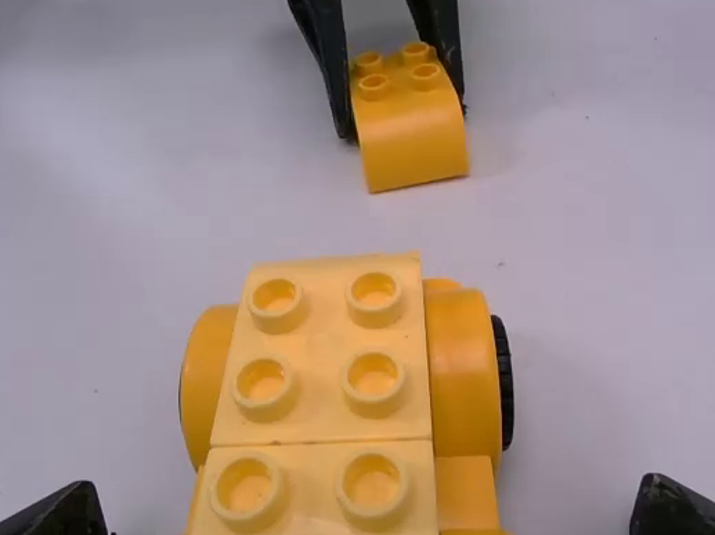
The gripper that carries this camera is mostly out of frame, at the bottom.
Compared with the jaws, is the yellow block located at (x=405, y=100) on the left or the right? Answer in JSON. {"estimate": "right"}
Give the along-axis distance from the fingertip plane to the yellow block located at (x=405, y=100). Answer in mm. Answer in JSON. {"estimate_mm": 105}
